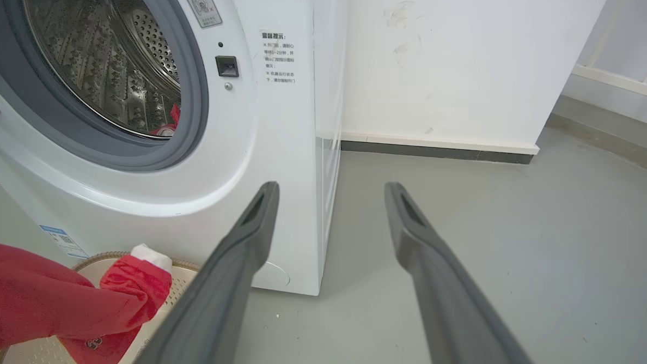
Which is closer to the camera if you compare the point at (501,0) and the point at (409,146)?

the point at (501,0)

between the point at (329,59) and the point at (341,349) which is further from camera

the point at (341,349)

How far from the point at (409,146) is the point at (590,329), in inches? No need to be exact.

26 in

Checking: how far is the point at (590,329) from my camera right now, in inches? No need to be exact.

20 in

Where along the depth axis is the point at (168,10), counting from the camera, in inches? No need to be exact.

10 in

What's the depth of the point at (220,137) in this frame, in inches? No need to be exact.

14 in

Checking: how far is the point at (501,0) from the point at (168,10), in inches? No need to be exact.

32 in

For the log: distance between the point at (341,349) and the point at (329,59), in inches? No need to be exact.

20 in

